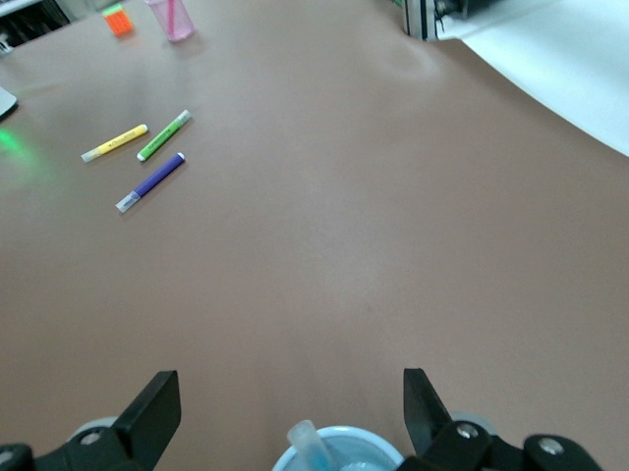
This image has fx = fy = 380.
Which is nearer to us in this shot, point column 588, row 35 or the blue cup at column 339, row 453? -> The blue cup at column 339, row 453
